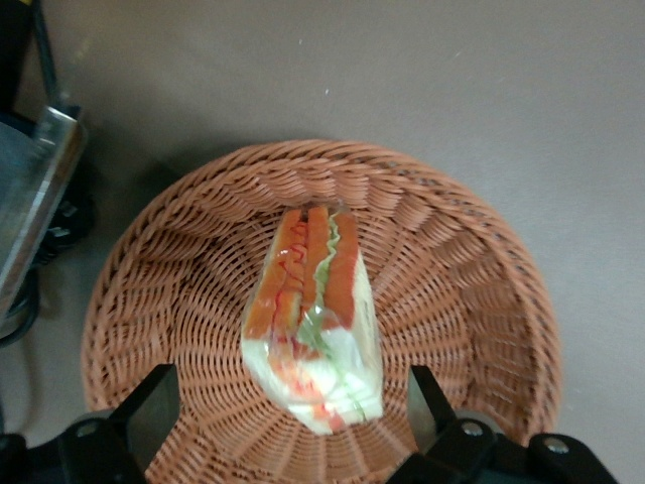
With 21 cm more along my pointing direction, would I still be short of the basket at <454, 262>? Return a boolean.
false
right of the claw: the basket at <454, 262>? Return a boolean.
true
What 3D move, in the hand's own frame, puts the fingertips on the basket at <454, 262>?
right 9.6 cm, then up 2.7 cm, then forward 9.6 cm
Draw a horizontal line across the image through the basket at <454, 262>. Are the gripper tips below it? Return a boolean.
true
